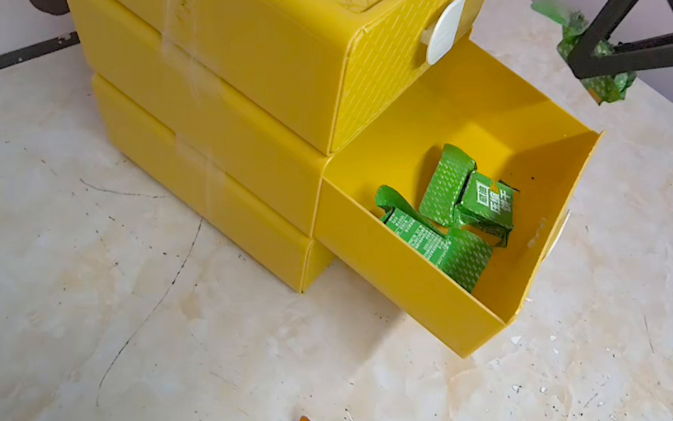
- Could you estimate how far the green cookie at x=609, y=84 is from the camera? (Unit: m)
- 0.277 metres
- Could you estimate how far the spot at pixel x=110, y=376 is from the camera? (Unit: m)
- 0.324 metres
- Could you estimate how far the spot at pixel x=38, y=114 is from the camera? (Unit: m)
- 0.432 metres
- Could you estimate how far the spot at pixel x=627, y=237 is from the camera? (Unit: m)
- 0.462 metres
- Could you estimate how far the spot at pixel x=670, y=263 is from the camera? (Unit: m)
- 0.452 metres
